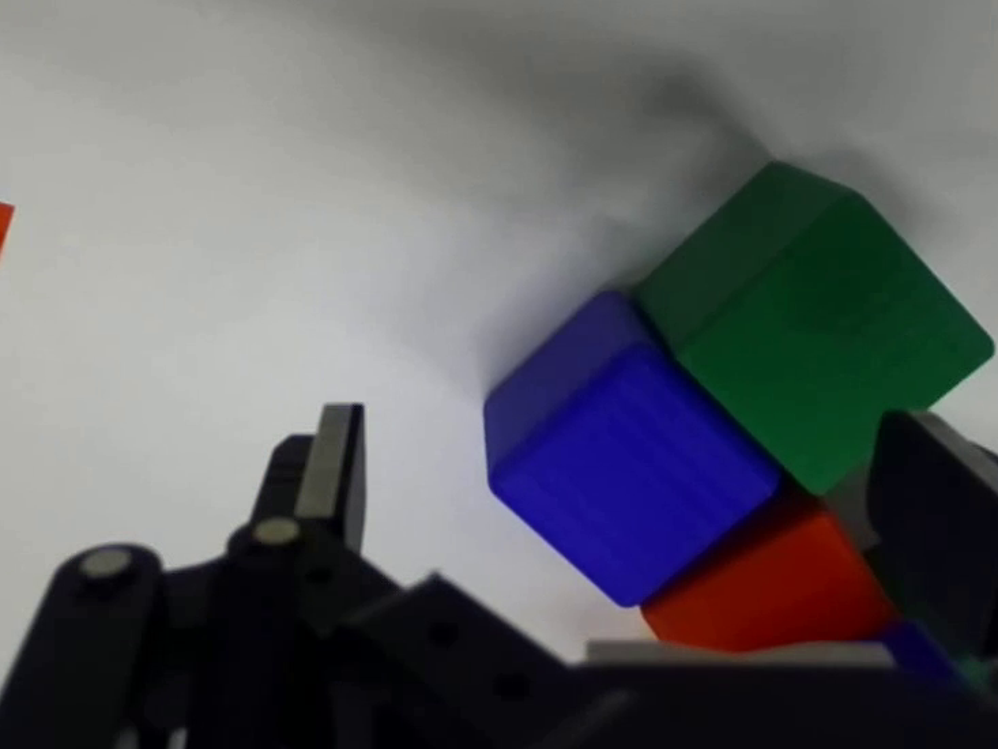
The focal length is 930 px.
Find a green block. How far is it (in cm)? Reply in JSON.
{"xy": [806, 315], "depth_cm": 19.7}
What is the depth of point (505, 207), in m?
0.24
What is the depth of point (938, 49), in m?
0.23
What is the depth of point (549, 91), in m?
0.23
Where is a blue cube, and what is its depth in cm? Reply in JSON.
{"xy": [631, 471], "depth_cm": 20.9}
